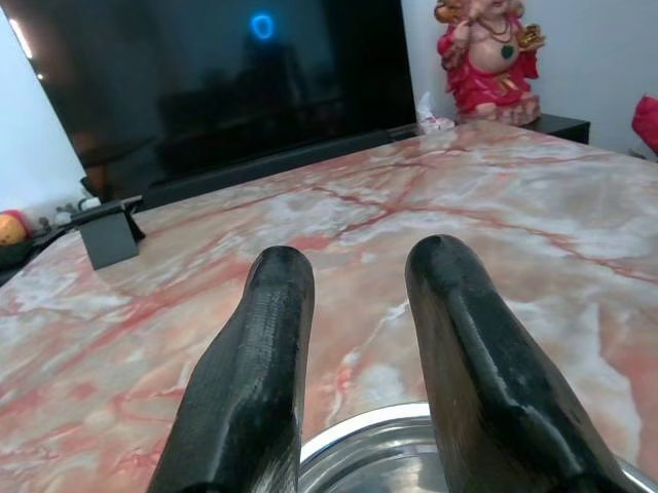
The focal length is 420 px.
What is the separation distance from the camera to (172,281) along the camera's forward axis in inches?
19.47

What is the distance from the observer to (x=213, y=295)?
1.451 ft

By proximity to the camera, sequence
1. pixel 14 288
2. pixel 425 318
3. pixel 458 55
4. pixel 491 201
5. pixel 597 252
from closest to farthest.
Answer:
pixel 425 318, pixel 597 252, pixel 491 201, pixel 14 288, pixel 458 55

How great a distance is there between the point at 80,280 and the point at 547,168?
2.094 feet

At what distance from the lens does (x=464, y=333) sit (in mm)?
69

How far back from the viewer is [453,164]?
63.8 cm

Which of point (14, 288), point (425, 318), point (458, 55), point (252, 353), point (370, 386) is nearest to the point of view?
point (252, 353)

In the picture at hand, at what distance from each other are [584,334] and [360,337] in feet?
0.509

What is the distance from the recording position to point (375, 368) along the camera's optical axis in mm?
294

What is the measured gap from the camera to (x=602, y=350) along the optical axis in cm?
26.2

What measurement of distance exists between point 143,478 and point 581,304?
0.319 meters

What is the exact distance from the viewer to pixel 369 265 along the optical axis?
42.4 centimetres

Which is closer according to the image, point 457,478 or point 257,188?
point 457,478

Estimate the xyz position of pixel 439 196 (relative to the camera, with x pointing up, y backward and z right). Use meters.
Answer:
(0.062, -0.540, 0.138)

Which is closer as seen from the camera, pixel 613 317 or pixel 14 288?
pixel 613 317

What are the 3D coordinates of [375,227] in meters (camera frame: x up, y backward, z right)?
(0.021, -0.499, 0.051)

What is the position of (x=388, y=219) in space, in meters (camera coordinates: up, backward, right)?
(0.031, -0.513, 0.068)

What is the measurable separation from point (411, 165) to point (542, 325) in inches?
16.84

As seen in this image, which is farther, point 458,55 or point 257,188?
point 458,55

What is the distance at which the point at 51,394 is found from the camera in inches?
13.89

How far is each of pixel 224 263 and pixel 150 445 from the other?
0.835 ft

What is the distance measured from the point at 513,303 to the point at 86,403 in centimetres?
34.6

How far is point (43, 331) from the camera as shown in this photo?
460 millimetres
